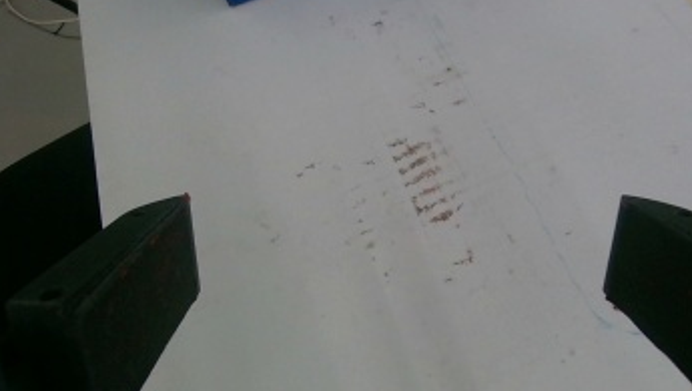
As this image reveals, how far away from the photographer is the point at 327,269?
0.304 metres

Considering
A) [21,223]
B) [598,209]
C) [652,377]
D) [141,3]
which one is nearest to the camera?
[652,377]

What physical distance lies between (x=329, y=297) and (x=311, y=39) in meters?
0.221

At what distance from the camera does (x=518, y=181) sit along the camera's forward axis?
311 mm

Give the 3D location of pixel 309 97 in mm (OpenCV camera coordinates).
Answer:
(-29, -80, 355)

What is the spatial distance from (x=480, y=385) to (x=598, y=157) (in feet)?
0.598

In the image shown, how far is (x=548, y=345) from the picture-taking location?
271 mm

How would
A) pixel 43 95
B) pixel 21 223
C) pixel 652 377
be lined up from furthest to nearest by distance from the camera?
pixel 43 95 > pixel 21 223 > pixel 652 377

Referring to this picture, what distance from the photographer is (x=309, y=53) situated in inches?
14.62

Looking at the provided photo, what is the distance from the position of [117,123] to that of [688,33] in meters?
0.476

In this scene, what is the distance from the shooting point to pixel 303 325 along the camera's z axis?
0.292 meters

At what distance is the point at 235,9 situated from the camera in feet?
1.309

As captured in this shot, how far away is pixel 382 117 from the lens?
34.2 cm

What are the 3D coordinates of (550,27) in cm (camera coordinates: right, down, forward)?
(17.2, -14.1, 35.5)

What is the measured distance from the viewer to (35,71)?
50.32 inches

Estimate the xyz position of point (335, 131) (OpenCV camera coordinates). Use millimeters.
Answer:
(-7, -50, 342)

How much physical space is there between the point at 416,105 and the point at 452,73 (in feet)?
0.138

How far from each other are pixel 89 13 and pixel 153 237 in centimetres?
44.3

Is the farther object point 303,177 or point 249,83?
point 249,83

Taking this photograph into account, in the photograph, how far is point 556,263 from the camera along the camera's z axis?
28.8 cm

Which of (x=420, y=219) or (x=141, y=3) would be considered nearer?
(x=420, y=219)

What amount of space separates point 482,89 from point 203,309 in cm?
26.6
